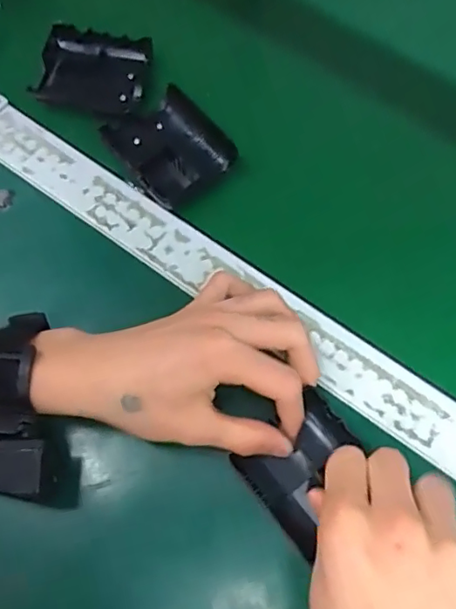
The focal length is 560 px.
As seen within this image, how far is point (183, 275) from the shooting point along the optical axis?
0.386m

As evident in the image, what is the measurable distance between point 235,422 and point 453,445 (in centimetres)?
14.1

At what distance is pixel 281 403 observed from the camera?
0.307 metres

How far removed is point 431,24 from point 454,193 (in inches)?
16.44

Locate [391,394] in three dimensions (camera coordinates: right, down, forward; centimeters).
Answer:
(10.4, 5.8, 35.4)

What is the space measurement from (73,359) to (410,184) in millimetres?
302

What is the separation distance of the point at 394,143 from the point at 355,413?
8.37 inches

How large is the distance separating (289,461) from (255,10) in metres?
0.566

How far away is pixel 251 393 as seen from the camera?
30.6 centimetres

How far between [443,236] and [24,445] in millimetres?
369

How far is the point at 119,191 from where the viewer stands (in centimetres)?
40.7

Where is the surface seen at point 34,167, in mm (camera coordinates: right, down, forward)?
(-143, -100, 416)

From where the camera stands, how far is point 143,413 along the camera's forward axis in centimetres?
30.0

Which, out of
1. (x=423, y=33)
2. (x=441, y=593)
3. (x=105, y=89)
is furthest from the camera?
(x=423, y=33)

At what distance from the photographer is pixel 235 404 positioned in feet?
1.027

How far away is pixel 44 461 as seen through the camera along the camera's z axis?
301 mm

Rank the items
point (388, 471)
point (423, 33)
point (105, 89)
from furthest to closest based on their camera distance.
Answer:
1. point (423, 33)
2. point (105, 89)
3. point (388, 471)

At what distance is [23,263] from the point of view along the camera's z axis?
39.2 cm

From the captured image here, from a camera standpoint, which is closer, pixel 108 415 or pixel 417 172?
pixel 108 415

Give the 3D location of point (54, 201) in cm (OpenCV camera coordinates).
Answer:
(-12.5, -7.4, 40.4)

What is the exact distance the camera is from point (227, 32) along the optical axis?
0.739 meters

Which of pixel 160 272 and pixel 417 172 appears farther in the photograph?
pixel 417 172

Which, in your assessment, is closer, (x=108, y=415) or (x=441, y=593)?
(x=441, y=593)
